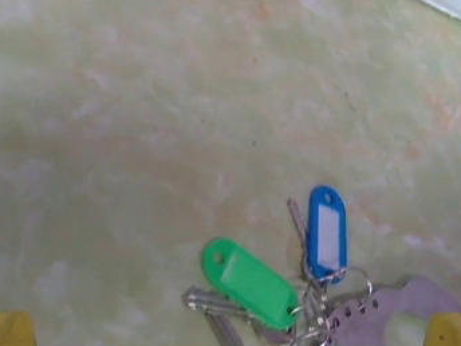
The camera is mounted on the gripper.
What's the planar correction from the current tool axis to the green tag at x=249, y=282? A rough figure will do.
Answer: right by 8mm, then down by 84mm
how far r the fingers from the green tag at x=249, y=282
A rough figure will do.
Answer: 126mm
